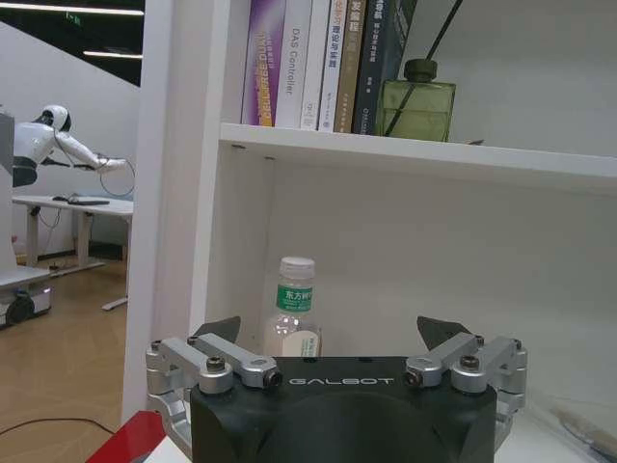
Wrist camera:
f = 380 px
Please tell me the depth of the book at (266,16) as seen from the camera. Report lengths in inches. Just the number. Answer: 17.3
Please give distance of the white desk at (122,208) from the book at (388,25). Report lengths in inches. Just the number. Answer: 120.8
